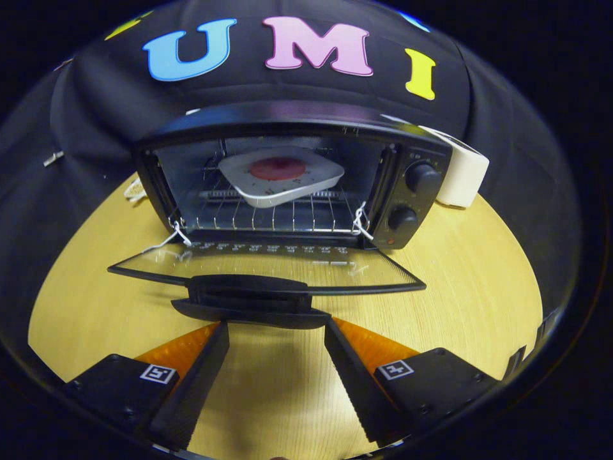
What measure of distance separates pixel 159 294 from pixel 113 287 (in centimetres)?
9.3

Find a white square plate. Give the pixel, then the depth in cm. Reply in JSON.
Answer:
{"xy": [281, 176], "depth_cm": 27.2}

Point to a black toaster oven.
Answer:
[412, 191]

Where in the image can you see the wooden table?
[463,281]

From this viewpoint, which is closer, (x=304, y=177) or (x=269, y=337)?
(x=269, y=337)

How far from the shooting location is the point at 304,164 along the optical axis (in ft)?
0.991

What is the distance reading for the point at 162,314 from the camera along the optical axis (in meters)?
0.185

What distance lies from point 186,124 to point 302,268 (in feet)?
0.748

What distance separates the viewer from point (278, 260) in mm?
261

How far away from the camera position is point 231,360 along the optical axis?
0.160 m

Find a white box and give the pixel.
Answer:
(463, 172)

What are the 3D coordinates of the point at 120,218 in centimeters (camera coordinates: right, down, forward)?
(-38.0, -3.3, 30.5)

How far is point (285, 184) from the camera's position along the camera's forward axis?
0.849 feet

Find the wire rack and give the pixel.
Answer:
[272, 217]

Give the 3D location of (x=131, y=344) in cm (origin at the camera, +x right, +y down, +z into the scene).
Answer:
(-19.9, 15.4, 14.2)

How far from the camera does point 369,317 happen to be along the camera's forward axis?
212mm

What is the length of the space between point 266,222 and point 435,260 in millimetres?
264

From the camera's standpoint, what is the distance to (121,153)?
0.495 meters

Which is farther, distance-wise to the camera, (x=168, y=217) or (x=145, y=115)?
(x=145, y=115)

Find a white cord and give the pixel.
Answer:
[135, 190]

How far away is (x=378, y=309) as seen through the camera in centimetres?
22.0

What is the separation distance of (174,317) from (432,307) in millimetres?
320

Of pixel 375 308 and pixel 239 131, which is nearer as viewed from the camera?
pixel 239 131
